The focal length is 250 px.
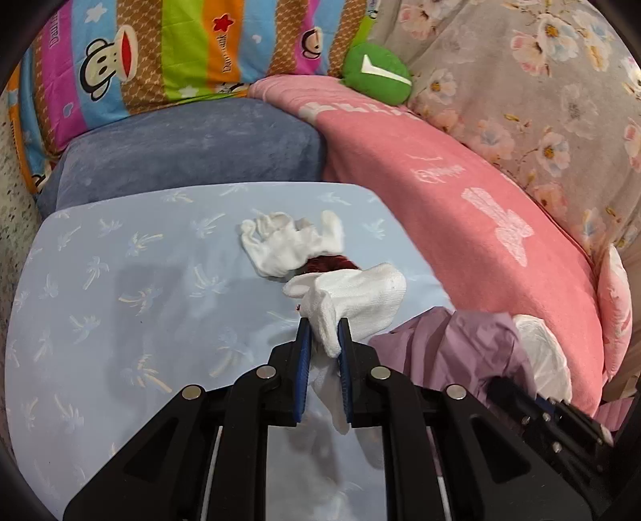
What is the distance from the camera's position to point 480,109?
0.74m

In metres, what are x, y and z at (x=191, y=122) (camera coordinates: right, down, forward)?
(-0.370, -0.386, 0.522)

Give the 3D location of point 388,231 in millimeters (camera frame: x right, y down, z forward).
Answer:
(101, -51, 390)

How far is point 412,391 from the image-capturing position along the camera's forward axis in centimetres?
6.6

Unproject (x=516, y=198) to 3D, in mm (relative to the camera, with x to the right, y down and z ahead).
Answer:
(659, -224, 647)

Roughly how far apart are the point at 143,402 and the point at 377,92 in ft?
4.07

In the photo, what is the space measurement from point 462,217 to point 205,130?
2.064ft

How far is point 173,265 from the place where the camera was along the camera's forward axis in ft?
0.81

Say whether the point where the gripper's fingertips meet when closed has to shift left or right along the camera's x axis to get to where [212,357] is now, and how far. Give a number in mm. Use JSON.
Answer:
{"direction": "left", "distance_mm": 106}

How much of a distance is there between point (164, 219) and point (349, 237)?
269 mm

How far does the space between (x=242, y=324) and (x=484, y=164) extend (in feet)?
3.22

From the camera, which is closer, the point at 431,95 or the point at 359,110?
the point at 359,110

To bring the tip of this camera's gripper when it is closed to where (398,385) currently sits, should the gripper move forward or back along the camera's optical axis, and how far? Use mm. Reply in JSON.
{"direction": "back", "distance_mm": 62}

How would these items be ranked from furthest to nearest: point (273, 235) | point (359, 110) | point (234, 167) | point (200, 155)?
point (359, 110) → point (234, 167) → point (200, 155) → point (273, 235)

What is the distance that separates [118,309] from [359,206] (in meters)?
0.39

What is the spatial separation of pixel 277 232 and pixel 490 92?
1.04 meters

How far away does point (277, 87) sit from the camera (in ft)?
2.28

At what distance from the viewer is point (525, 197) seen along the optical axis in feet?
2.31

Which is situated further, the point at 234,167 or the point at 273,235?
the point at 234,167

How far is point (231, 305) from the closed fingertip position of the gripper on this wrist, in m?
0.15

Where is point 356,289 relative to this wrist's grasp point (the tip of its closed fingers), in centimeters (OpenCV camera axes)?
(1.8, -1.9, 1.0)

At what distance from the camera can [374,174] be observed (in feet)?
1.78

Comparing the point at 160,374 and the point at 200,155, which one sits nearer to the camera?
the point at 160,374

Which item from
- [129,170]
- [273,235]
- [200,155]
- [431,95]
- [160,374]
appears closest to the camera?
[160,374]

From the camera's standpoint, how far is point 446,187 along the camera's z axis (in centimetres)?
47.4

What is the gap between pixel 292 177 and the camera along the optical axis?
650 mm

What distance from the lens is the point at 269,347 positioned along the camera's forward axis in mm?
225
